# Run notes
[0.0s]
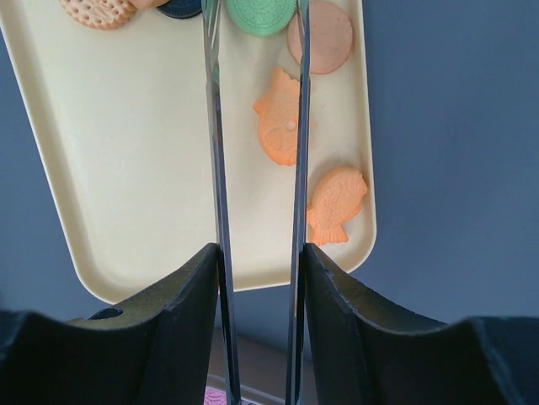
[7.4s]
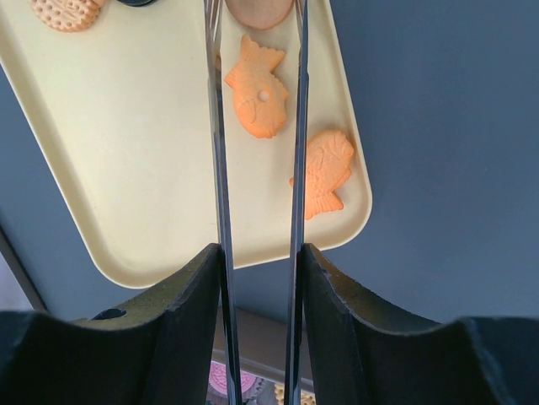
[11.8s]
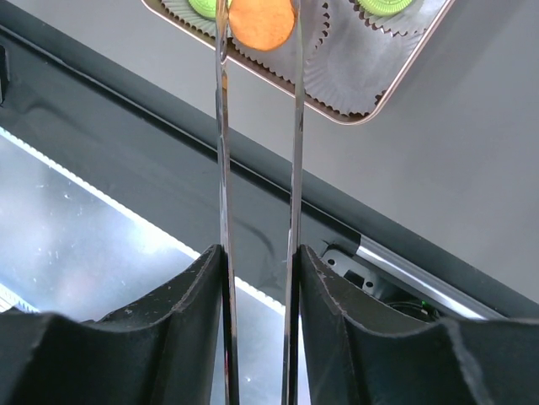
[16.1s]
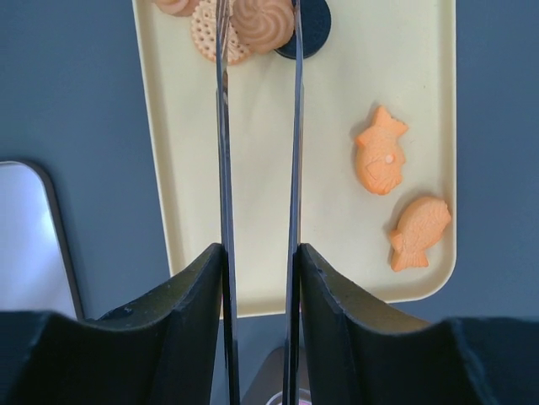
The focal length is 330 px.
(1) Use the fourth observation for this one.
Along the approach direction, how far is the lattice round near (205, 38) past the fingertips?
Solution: About 0.154 m
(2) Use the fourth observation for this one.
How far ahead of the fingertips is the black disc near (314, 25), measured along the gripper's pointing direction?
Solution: About 0.162 m
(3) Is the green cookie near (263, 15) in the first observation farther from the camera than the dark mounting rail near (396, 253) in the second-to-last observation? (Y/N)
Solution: N
